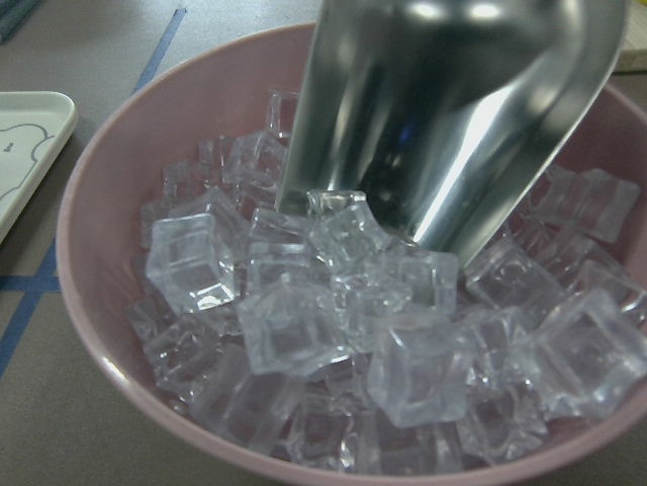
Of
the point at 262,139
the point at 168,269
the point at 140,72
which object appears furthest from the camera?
the point at 140,72

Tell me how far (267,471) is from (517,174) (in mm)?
126

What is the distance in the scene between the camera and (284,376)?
0.133 m

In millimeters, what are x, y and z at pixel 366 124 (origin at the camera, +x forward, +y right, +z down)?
(168, 15, -44)

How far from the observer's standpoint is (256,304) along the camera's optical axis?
144 mm

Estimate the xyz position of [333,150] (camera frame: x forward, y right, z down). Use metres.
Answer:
(0.179, 0.003, -0.036)

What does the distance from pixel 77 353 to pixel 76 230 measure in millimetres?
97

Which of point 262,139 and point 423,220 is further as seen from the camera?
point 262,139

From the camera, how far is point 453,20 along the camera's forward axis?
143mm

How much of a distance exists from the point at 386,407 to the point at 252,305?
5.0cm

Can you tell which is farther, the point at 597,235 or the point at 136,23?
the point at 136,23

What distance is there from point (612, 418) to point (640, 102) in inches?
12.47

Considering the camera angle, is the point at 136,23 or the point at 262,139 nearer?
the point at 262,139

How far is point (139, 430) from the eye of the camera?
0.198 m

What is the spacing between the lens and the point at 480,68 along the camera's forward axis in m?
0.148

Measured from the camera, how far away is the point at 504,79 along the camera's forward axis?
0.149 metres

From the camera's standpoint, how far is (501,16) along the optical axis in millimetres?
140

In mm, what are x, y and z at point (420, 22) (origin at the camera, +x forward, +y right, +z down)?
(146, 30, -69)

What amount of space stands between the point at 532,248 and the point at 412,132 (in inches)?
2.75

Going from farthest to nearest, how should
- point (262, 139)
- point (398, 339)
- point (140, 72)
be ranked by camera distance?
point (140, 72) > point (262, 139) > point (398, 339)

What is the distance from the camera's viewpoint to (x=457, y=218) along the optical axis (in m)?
0.173

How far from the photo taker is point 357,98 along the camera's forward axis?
0.541ft

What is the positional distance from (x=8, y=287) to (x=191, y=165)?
0.126 metres
